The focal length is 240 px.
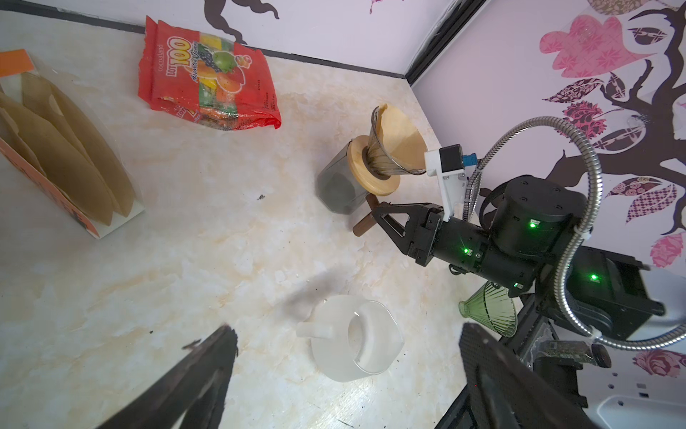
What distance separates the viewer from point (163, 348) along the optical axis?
0.256m

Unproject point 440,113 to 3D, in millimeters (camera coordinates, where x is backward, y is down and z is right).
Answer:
(-782, -276, 305)

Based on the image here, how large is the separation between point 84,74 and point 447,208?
509 millimetres

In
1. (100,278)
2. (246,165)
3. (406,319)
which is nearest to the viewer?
(100,278)

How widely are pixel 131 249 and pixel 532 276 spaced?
44.9 cm

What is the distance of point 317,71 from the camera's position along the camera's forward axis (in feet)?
1.859

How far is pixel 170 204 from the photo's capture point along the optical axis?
31.0cm

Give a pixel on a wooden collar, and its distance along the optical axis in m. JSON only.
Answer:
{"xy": [374, 183], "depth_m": 0.360}

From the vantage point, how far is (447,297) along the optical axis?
1.636 ft

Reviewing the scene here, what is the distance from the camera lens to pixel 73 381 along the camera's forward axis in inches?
8.58

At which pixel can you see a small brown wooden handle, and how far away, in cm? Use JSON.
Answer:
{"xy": [363, 224], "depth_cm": 40.5}

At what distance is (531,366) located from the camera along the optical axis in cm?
53.6

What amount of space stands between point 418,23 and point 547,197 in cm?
65.1

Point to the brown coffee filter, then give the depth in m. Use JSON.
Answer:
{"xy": [402, 134], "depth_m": 0.354}

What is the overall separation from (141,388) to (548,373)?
55.5 centimetres

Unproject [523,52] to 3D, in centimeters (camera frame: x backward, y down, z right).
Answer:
(-59.2, -35.1, 43.7)

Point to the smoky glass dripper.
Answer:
[383, 156]

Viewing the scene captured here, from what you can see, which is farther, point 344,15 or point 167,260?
point 344,15

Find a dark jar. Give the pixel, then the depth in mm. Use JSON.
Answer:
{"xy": [336, 190], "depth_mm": 404}

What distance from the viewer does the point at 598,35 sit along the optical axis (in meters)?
0.494

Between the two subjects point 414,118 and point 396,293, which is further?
point 414,118

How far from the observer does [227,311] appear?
29.7cm
